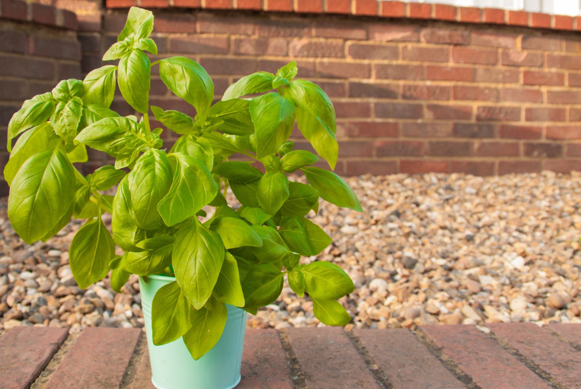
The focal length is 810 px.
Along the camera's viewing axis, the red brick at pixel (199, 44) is 300.3cm out.
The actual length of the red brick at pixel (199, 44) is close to 21.5cm.
